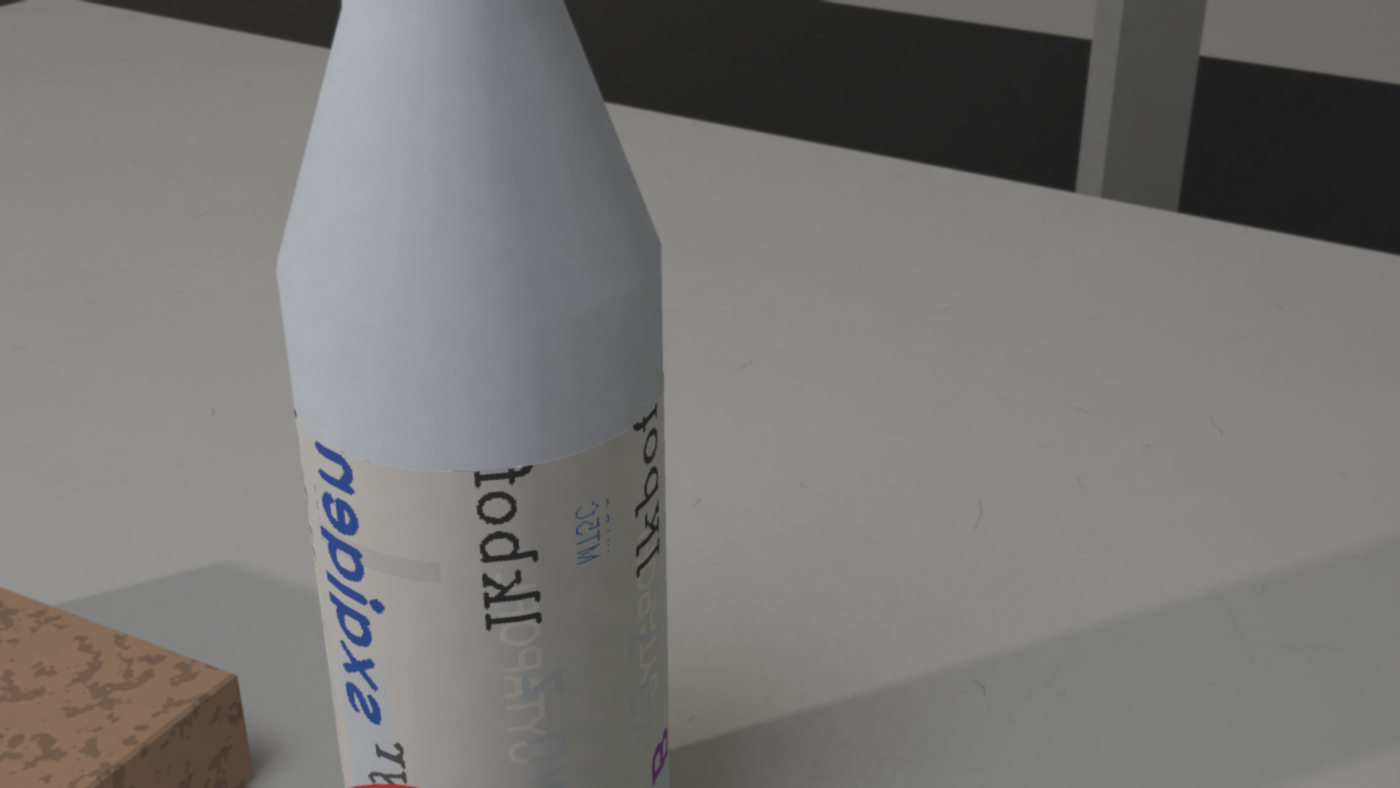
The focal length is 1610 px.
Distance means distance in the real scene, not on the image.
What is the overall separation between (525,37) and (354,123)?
2.7 cm

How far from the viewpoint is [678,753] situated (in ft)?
1.169

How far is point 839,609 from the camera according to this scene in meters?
0.405

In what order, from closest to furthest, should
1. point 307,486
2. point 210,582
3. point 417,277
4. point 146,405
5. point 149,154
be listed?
point 417,277
point 307,486
point 210,582
point 146,405
point 149,154

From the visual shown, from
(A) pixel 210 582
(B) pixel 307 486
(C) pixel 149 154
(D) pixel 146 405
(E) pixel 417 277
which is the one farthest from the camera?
(C) pixel 149 154

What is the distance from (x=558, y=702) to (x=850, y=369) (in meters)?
0.282

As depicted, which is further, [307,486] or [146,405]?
[146,405]

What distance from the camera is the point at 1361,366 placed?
0.527 m

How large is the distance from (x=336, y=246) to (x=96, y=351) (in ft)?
1.129

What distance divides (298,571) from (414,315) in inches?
8.38

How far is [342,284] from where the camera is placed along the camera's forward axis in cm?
23.0

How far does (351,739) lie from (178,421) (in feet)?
0.813

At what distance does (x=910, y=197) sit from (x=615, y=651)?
43.6 cm

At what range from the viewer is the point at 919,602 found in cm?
40.8

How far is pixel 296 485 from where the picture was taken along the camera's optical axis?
1.512 ft

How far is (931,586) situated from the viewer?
0.414 metres

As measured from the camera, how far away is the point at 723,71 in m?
4.033

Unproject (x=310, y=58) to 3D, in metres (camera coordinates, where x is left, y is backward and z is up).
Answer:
(0.209, -0.862, 0.180)

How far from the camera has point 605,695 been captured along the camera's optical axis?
0.873 feet

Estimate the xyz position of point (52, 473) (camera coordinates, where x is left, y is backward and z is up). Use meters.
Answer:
(0.188, -0.467, -0.023)

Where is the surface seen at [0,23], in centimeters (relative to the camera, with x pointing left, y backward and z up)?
(40.4, -93.0, 21.4)

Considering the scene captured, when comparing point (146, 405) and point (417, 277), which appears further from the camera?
point (146, 405)
